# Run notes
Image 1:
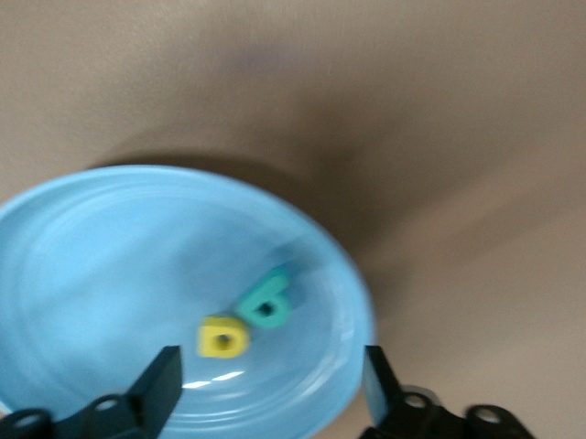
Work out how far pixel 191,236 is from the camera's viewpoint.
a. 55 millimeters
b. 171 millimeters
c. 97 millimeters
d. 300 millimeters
b.
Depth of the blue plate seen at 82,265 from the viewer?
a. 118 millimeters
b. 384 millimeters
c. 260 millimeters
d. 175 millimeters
d.
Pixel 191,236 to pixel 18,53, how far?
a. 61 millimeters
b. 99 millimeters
b.
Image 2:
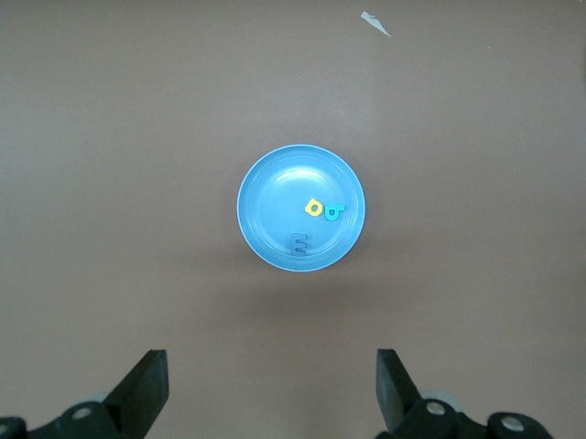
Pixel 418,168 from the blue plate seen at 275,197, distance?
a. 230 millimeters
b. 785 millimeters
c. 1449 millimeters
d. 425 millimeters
a.
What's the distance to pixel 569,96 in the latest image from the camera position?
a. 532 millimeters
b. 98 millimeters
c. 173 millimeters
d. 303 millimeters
a.
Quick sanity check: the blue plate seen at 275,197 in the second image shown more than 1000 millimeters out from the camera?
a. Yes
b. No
b.
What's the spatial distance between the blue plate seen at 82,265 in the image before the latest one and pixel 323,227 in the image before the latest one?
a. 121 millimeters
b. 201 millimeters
a.
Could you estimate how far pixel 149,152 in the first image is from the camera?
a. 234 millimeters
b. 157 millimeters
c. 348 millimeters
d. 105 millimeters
b.
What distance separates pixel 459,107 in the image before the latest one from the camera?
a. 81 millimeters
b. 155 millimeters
b.
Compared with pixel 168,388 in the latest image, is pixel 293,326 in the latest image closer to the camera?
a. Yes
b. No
b.
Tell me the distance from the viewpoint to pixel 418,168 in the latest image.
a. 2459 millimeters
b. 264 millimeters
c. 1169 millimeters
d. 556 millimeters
d.
